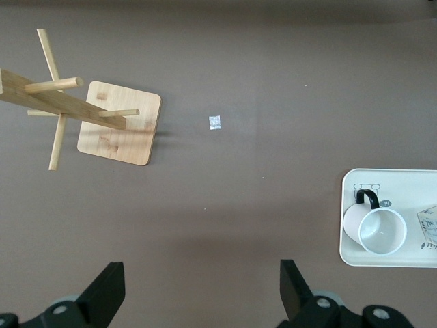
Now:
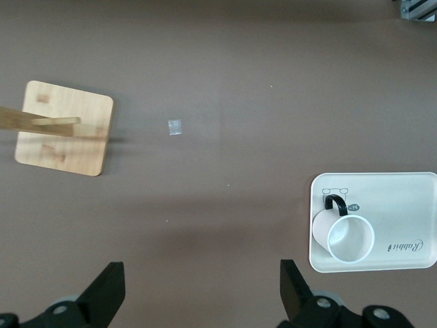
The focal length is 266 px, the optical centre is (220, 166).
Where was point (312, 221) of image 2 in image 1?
[343, 215]
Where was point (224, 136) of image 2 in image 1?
[260, 131]
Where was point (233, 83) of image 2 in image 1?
[270, 83]
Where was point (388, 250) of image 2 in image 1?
[422, 248]
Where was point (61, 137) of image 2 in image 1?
[115, 129]
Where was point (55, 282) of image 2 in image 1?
[105, 259]
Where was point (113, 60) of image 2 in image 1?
[161, 62]
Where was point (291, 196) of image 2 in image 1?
[323, 190]
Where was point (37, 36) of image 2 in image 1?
[99, 43]
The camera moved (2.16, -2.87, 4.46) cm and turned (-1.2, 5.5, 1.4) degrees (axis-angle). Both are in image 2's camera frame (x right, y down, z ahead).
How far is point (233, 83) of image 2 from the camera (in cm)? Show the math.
In image 1: (270, 83)
Lens distortion: small
With the camera's turn undone = (270, 83) rotated by (1.2, -5.5, -1.4) degrees = (242, 77)
Parallax in x = 242 - 233 = 9 px, too small to triangulate
Depth by eye ≈ 54.0 cm
